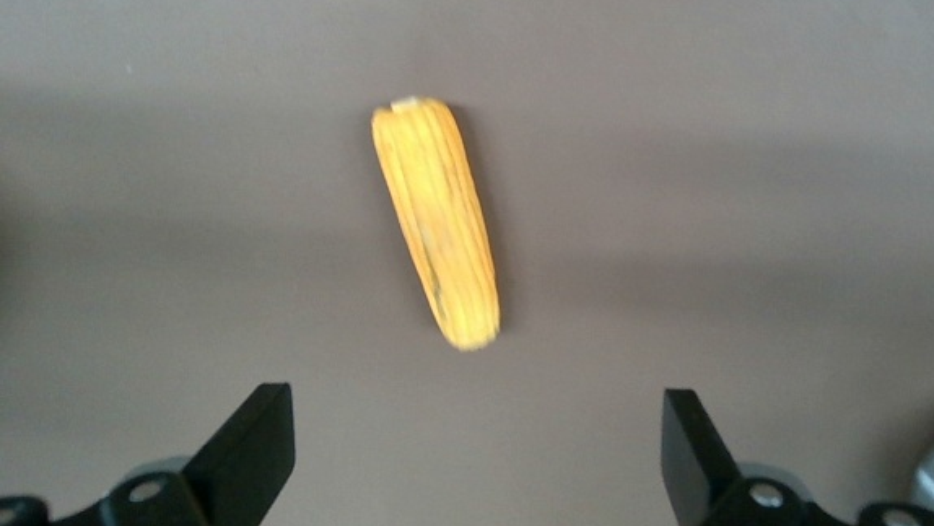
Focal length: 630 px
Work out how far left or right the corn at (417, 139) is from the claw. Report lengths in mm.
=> left 47 mm
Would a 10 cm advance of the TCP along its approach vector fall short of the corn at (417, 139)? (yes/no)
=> yes
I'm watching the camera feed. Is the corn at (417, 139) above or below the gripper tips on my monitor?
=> above
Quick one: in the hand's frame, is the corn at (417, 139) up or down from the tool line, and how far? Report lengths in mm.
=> up 57 mm
